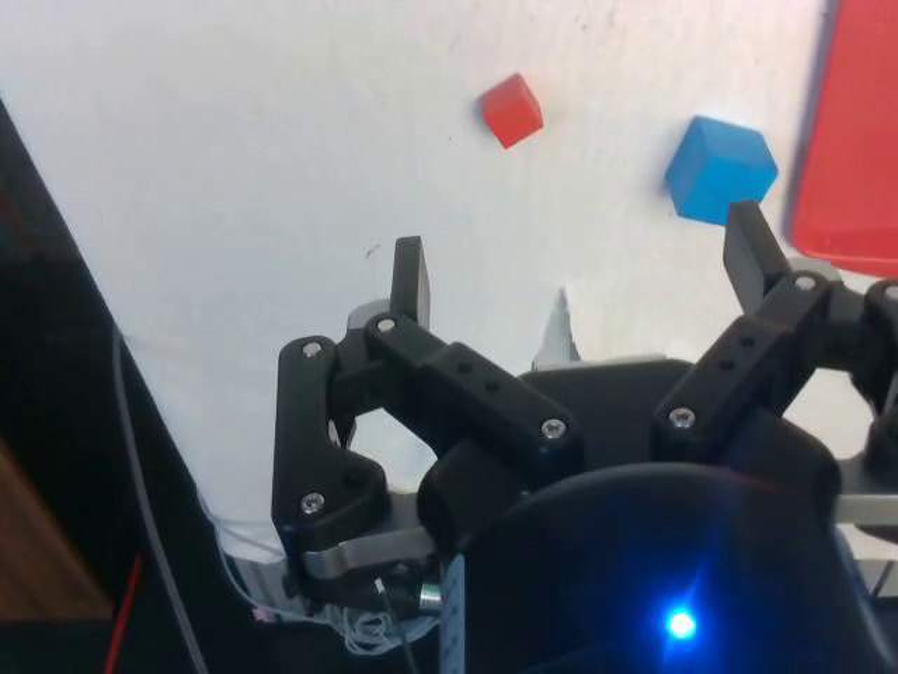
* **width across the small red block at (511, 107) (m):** 0.036
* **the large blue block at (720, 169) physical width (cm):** 7.3
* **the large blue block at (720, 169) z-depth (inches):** 21.5
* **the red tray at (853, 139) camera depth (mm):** 585
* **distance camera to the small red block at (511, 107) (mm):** 541
